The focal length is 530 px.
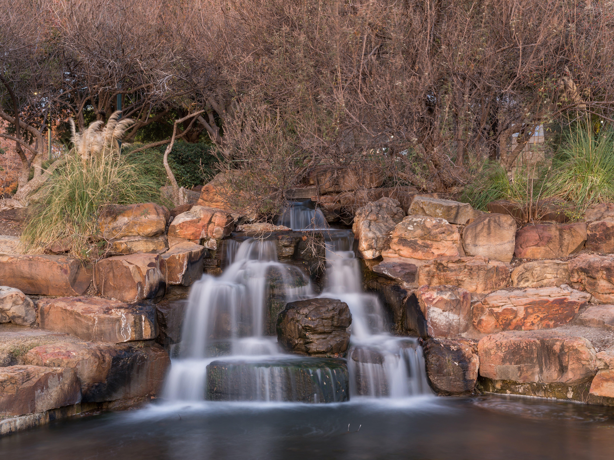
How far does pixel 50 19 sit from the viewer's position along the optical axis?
1061cm

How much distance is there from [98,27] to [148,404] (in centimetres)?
762

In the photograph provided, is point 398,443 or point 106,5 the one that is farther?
point 106,5

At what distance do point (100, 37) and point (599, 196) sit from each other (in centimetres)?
930

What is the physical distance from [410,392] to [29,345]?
446 cm

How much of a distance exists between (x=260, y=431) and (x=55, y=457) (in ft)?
6.22

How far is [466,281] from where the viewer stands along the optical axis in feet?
23.5

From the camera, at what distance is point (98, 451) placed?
15.8 feet

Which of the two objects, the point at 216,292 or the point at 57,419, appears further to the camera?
the point at 216,292

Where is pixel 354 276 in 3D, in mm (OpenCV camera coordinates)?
(726, 708, 8081)

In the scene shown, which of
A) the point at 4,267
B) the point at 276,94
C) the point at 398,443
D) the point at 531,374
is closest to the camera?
the point at 398,443

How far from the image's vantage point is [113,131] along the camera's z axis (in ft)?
28.9

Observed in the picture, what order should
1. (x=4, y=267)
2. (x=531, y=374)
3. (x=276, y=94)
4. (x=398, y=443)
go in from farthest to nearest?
(x=276, y=94) → (x=4, y=267) → (x=531, y=374) → (x=398, y=443)

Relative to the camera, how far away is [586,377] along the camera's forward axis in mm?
5879

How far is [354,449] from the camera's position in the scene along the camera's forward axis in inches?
195

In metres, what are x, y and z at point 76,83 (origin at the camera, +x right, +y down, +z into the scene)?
(-5.02, -3.21, 11.45)

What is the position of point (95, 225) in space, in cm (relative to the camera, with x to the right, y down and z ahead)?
(-317, -7, 787)

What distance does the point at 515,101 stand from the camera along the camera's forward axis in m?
8.60

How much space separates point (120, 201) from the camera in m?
8.58

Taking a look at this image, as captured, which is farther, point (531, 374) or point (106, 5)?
point (106, 5)

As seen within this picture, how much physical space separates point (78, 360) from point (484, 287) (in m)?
5.14

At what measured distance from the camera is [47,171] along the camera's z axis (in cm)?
875

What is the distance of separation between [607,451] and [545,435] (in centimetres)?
54
